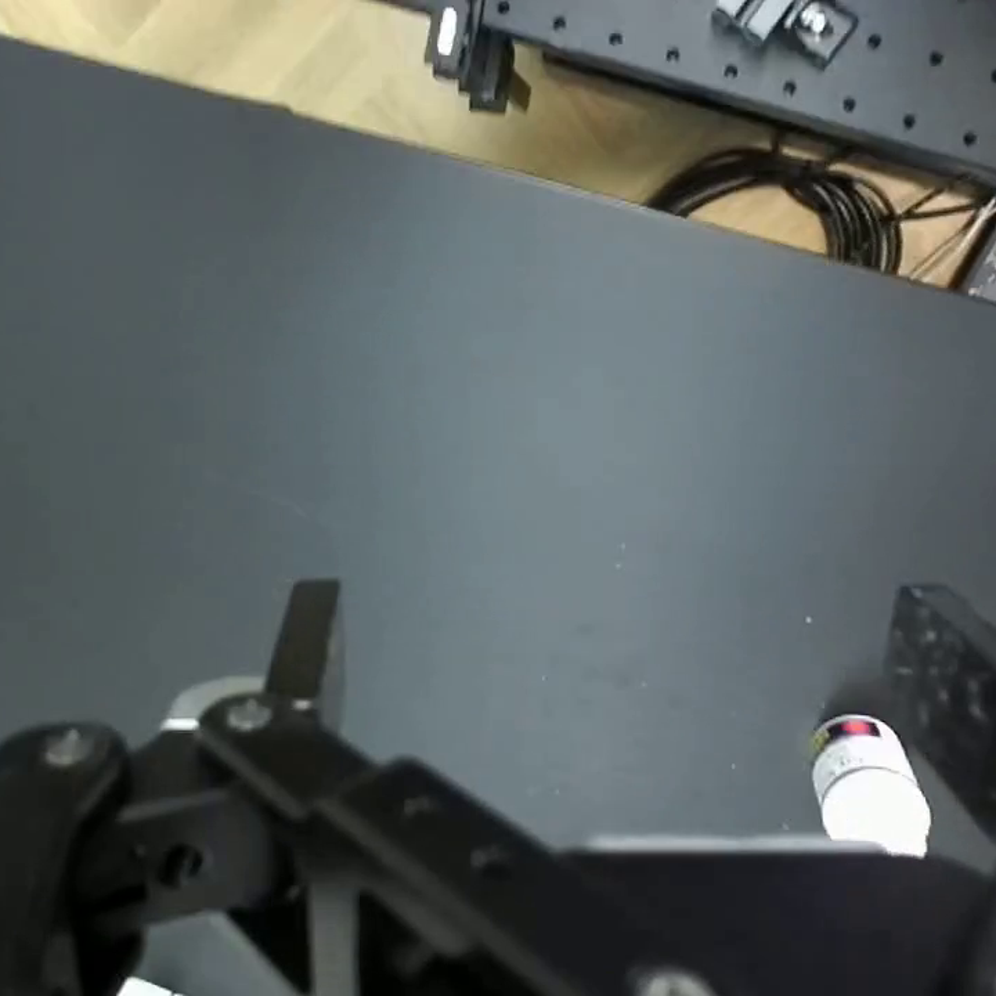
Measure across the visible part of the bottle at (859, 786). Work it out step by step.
Actual size ≈ 6.1 cm
Edges: (814, 790), (916, 782)
Apparent size = √((916 − 814)² + (790 − 782)²) = 102 px
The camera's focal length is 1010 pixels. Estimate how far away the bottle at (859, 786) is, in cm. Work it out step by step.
Distance = focal length × actual size / apparent size = 1010 × 6.1 / 102 = 60.4 cm
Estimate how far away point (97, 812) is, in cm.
9.9
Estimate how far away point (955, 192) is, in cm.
121.7
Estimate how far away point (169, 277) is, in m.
0.656
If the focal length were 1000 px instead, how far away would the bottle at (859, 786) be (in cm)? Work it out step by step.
Distance = focal length × actual size / apparent size = 1000 × 6.1 / 102 = 59.8 cm
